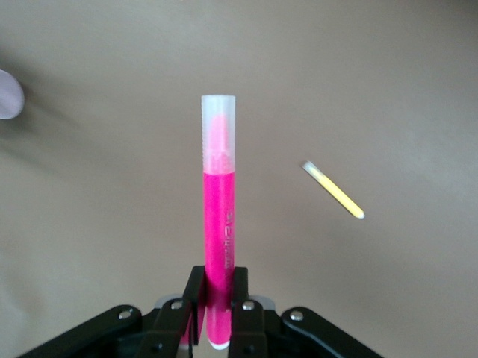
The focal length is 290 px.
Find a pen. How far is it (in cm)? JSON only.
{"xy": [218, 215], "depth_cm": 13.7}
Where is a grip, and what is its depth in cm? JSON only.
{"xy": [240, 289], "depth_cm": 13.3}
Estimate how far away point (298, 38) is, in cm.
43.9
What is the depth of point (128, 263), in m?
0.56
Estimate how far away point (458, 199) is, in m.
0.48
